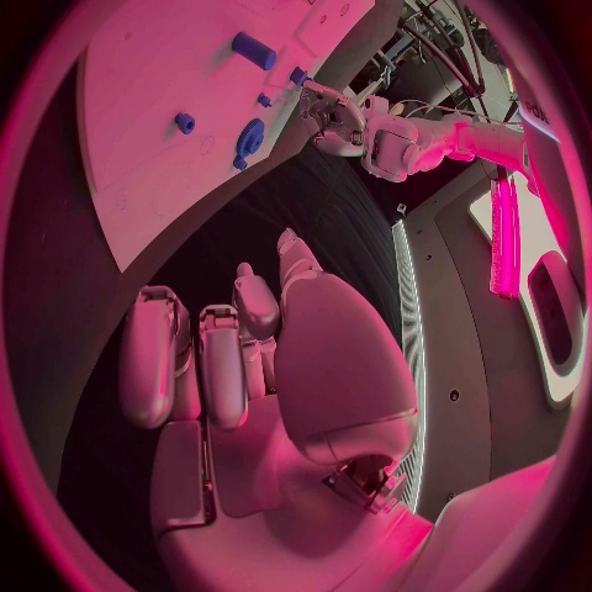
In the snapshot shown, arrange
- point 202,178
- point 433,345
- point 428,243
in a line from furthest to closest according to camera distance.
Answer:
point 428,243 → point 433,345 → point 202,178

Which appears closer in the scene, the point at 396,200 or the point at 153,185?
the point at 153,185

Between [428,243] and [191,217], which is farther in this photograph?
[428,243]

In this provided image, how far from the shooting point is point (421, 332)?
1422 millimetres

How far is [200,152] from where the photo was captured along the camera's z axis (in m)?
0.16

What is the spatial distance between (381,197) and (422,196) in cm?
77.4

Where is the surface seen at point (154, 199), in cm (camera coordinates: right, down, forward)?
(-15.2, -8.7, 13.6)

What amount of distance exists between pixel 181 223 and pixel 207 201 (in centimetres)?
6.7

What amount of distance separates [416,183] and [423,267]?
1.39 metres

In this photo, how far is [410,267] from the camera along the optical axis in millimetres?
1967

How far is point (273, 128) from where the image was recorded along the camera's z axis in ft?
0.95

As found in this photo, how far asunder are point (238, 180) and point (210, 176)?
14.8cm

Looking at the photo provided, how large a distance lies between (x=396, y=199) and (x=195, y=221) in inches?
129.24

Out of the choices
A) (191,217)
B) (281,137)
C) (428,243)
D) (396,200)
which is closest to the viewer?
(191,217)

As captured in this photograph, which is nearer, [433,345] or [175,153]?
[175,153]

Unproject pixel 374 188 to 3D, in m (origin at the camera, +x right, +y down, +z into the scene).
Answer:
(1.458, -1.527, 2.491)

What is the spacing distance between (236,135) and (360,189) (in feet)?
8.39

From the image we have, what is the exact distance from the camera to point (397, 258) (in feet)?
7.28

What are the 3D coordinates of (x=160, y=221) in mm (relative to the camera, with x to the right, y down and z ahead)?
(-172, -79, 172)

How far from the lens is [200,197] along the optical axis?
9.09 inches

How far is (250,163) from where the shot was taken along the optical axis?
0.33 meters

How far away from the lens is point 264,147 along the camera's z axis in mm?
327

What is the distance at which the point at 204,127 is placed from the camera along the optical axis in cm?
13.3
